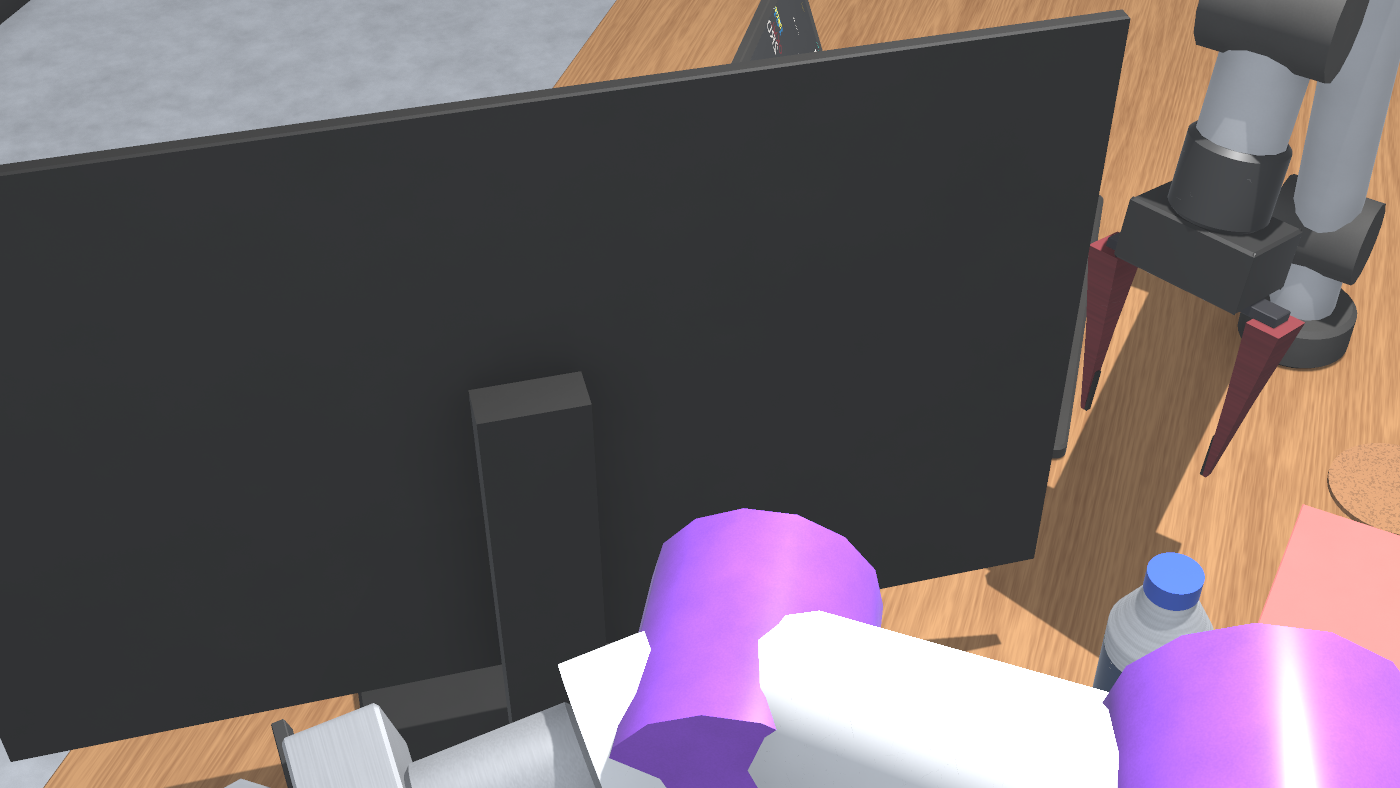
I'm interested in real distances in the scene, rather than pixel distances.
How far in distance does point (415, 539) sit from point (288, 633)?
0.292 feet

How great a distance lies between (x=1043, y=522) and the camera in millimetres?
1159

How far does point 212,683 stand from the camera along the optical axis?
0.93 metres

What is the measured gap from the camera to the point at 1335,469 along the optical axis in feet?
3.90

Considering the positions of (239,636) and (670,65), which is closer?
(239,636)

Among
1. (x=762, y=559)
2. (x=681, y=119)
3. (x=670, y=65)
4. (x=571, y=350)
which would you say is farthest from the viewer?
(x=670, y=65)

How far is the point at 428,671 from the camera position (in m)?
0.96

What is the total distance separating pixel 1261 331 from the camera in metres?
0.90

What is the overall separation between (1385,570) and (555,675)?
0.52 m

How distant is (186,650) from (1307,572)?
66.6cm

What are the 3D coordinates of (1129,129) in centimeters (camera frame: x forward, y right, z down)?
(151.2, 37.1, -22.9)

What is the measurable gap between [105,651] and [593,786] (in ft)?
1.06

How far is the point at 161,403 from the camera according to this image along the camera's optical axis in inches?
31.40

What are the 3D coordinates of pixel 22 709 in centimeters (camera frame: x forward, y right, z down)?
(90.2, -34.9, 16.3)

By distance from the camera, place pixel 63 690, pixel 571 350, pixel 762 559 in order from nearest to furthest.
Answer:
1. pixel 762 559
2. pixel 571 350
3. pixel 63 690

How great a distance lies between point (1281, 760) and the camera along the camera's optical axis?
0.50m

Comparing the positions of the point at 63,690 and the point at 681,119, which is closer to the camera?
the point at 681,119

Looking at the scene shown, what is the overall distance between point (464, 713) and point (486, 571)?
0.14 m

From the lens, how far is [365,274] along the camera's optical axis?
0.78 metres

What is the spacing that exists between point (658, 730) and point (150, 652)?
0.35 meters

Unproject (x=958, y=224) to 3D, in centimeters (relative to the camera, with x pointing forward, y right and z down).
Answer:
(84.9, 12.5, -8.2)

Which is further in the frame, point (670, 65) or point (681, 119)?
point (670, 65)

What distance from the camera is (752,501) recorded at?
93.9 centimetres
